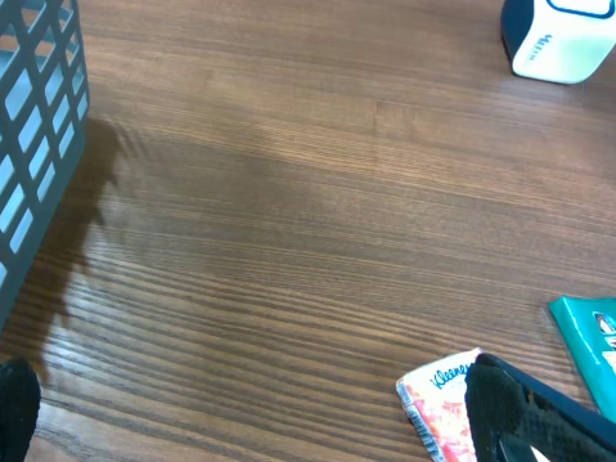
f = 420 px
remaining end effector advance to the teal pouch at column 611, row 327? 15.3 cm
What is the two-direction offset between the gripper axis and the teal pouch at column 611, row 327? 24.3 cm right and 11.0 cm down
